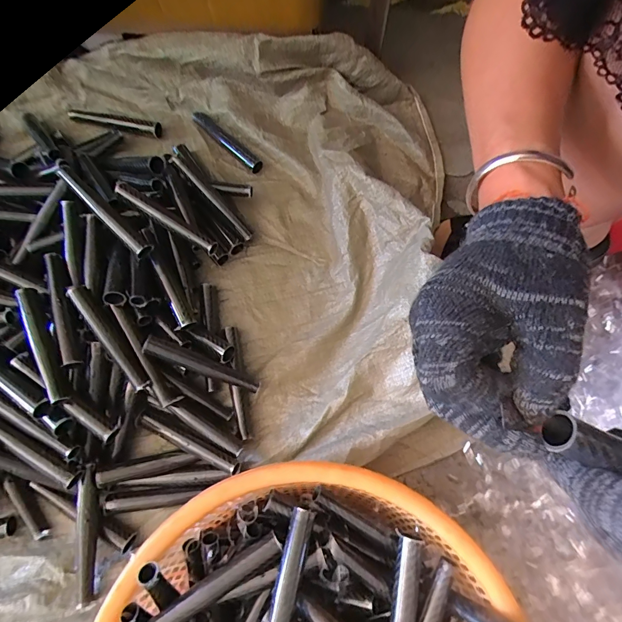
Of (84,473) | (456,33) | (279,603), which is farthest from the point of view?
(456,33)

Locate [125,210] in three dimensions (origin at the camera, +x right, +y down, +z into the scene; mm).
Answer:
(-246, -133, 496)

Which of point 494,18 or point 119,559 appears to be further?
point 119,559

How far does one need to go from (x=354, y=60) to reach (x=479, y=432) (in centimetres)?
56.8

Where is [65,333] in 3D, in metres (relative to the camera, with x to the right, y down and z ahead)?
(-0.283, 0.026, 0.430)

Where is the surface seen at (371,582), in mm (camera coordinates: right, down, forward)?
(60, 268, 370)

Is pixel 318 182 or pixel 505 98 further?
pixel 318 182

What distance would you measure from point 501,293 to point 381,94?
54.1cm

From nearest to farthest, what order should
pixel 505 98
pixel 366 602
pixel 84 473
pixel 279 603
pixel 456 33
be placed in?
pixel 505 98, pixel 279 603, pixel 366 602, pixel 84 473, pixel 456 33

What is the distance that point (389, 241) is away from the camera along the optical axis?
507mm

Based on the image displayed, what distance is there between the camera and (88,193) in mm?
469

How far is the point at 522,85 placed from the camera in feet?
0.745

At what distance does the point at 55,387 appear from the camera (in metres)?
0.415

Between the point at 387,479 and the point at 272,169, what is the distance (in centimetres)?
46.4

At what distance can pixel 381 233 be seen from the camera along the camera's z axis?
1.687 ft

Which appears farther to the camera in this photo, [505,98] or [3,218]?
[3,218]

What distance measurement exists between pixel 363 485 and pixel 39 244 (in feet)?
1.587

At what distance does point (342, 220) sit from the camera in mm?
520

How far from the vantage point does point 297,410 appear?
1.613 ft

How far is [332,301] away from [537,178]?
34.8cm

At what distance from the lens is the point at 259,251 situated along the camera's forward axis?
0.557m

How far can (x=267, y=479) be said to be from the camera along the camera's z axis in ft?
1.213

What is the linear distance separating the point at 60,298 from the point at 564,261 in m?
0.503
